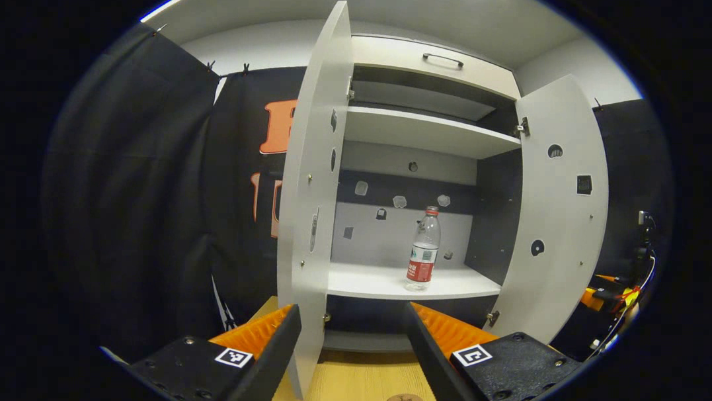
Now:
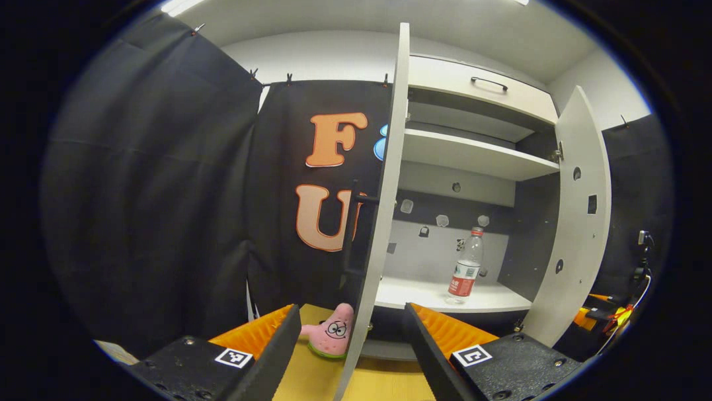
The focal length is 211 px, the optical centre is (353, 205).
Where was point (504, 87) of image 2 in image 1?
[459, 63]
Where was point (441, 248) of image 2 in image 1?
[401, 231]
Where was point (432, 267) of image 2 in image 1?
[392, 251]
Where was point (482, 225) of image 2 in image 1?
[442, 205]
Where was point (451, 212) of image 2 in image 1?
[408, 193]
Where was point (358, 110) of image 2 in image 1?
hidden
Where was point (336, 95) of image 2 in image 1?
[290, 81]
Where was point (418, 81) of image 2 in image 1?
[364, 58]
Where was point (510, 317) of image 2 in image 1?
[479, 303]
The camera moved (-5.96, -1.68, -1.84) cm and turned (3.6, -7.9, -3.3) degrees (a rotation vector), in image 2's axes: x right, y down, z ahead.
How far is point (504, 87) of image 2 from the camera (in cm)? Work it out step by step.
In image 1: (459, 63)
Lens distortion: too large to triangulate
Depth by eye ≈ 40.0 cm
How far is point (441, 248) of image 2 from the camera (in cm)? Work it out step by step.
In image 1: (401, 231)
Lens distortion: too large to triangulate
Depth by eye ≈ 67.8 cm
